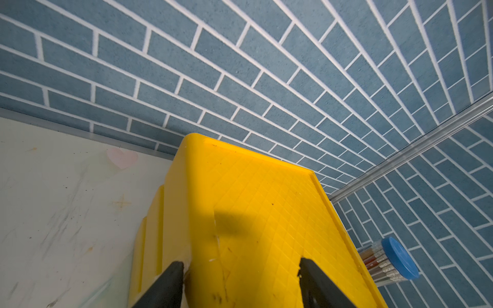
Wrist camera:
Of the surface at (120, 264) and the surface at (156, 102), the surface at (120, 264) is lower.
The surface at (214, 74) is 19.5 cm above the tabletop.
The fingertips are 23.2 cm off the tabletop.
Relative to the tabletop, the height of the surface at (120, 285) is 0.0 cm.
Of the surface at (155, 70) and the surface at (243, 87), the surface at (155, 70) is lower.
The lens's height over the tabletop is 32.0 cm.
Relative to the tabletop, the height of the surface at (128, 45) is 17.2 cm.
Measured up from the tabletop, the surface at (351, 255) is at 22.1 cm.
